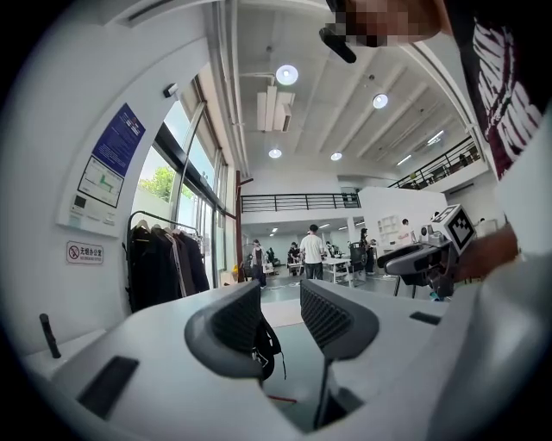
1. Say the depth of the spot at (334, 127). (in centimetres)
467.6
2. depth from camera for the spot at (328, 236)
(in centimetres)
633.7
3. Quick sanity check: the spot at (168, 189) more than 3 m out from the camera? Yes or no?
No.
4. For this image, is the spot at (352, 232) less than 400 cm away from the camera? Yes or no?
No.
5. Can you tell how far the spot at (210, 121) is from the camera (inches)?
107.5
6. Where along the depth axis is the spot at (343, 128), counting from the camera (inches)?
185.4
